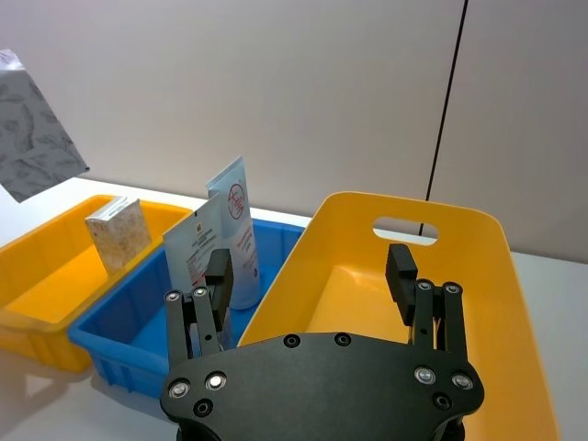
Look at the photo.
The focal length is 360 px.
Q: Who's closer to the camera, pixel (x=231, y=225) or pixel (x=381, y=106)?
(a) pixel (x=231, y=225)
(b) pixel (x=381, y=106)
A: (a)
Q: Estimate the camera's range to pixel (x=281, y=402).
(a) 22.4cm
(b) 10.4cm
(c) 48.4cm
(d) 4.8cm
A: (b)
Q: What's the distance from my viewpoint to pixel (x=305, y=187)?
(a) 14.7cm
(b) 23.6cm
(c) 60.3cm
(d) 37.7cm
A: (c)
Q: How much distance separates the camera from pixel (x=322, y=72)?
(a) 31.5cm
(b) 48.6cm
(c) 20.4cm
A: (b)
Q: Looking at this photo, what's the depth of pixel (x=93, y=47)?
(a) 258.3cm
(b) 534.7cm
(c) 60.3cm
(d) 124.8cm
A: (c)
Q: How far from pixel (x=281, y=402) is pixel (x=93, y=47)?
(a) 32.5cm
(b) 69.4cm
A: (b)
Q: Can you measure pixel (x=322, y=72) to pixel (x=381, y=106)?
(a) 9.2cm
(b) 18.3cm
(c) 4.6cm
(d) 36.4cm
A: (a)
